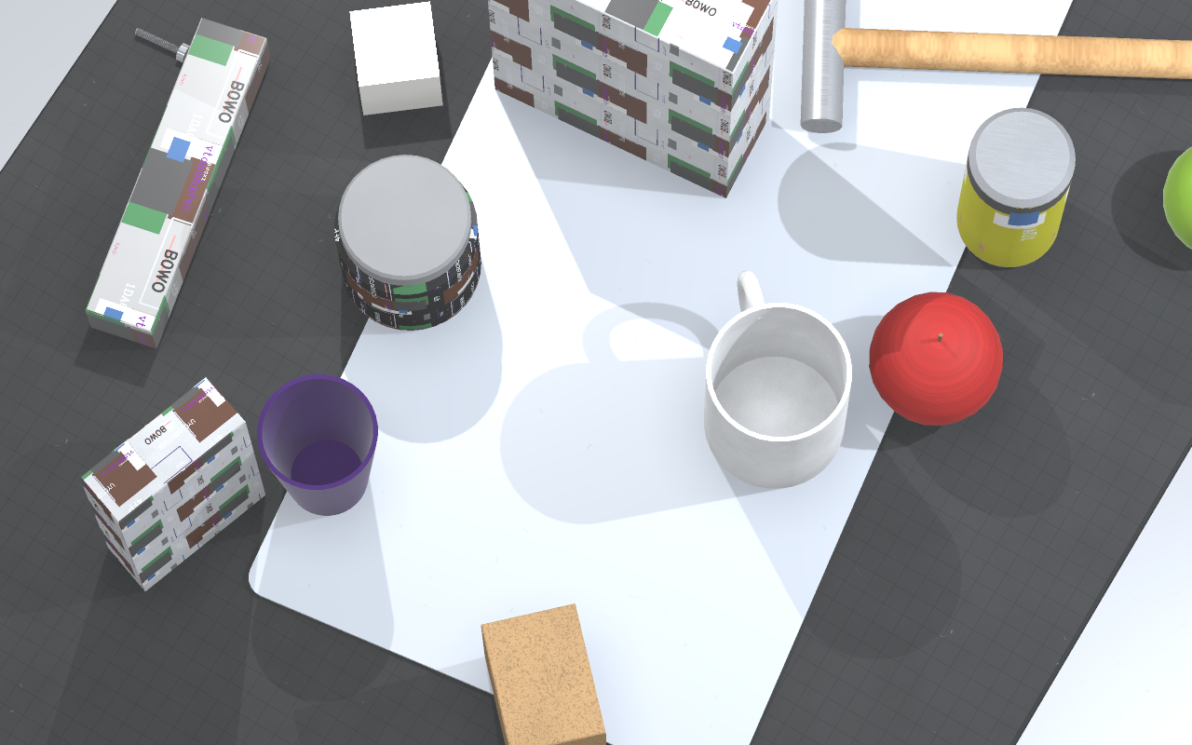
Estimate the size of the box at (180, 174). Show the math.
Actual size ~ 21.5 cm
Edge pixels: (118, 335), (238, 28)
Apparent size = sqrt((238 - 118)**2 + (335 - 28)**2) = 330 px
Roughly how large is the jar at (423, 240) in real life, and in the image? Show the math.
Actual size ~ 8.8 cm
Edge pixels: (337, 250), (478, 234)
Apparent size = sqrt((478 - 337)**2 + (250 - 234)**2) = 142 px
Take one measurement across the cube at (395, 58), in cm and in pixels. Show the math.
Actual size ~ 5.2 cm
Edge pixels: (356, 63), (436, 53)
Apparent size = sqrt((436 - 356)**2 + (63 - 53)**2) = 81 px
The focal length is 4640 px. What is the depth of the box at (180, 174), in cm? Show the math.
Depth = focal length * actual size / apparent size = 4640 * 21.5 / 330 = 302.3 cm
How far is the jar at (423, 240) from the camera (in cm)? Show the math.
Depth = focal length * actual size / apparent size = 4640 * 8.8 / 142 = 287.5 cm
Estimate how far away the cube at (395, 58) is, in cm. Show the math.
Depth = focal length * actual size / apparent size = 4640 * 5.2 / 81 = 297.9 cm
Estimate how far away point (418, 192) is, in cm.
289.2
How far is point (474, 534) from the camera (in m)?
2.927
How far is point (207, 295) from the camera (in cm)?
297.9
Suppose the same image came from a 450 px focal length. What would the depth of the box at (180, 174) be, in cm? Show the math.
Depth = focal length * actual size / apparent size = 450 * 21.5 / 330 = 29.3 cm
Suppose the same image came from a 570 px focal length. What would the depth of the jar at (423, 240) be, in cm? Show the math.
Depth = focal length * actual size / apparent size = 570 * 8.8 / 142 = 35.3 cm
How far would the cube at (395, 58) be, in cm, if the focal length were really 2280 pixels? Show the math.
Depth = focal length * actual size / apparent size = 2280 * 5.2 / 81 = 146.4 cm
